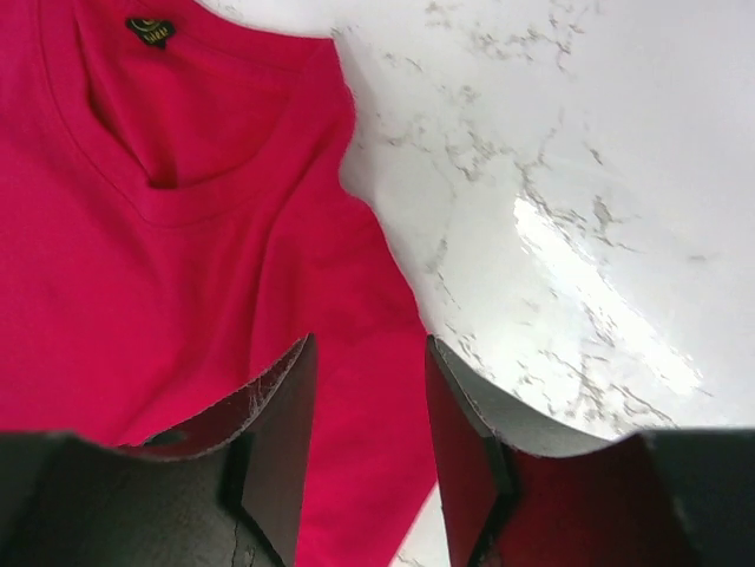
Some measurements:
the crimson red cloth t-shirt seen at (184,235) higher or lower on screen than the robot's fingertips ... Higher
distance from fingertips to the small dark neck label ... 16.0 cm
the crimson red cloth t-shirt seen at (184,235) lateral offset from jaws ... Left: 8.5 cm
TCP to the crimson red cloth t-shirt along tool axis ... 7.4 cm
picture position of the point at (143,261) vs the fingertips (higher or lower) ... Higher
